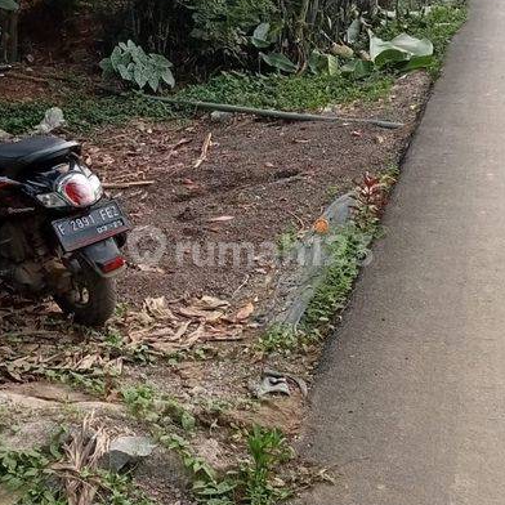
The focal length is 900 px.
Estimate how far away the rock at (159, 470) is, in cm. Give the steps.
Endpoints: (136, 464), (191, 477)
True span ≈ 20.4 cm
Span in pixels = √((191 - 136)² + (477 - 464)²) = 57 px
Depth = focal length · true span / span in pixels = 900 · 20.4 / 57 = 322.1 cm
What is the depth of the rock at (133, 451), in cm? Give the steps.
Endpoints: (104, 466), (156, 444)
True span ≈ 20.2 cm
Span in pixels = √((156 - 104)² + (466 - 444)²) = 56 px
Depth = focal length · true span / span in pixels = 900 · 20.2 / 56 = 324.6 cm
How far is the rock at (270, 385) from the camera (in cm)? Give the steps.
Endpoints: (250, 388), (289, 385)
True span ≈ 17.1 cm
Span in pixels = √((289 - 250)² + (388 - 385)²) = 39 px
Depth = focal length · true span / span in pixels = 900 · 17.1 / 39 = 394.6 cm
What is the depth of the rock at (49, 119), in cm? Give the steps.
Endpoints: (33, 128), (64, 115)
True span ≈ 30.9 cm
Span in pixels = √((64 - 33)² + (128 - 115)²) = 34 px
Depth = focal length · true span / span in pixels = 900 · 30.9 / 34 = 817.9 cm
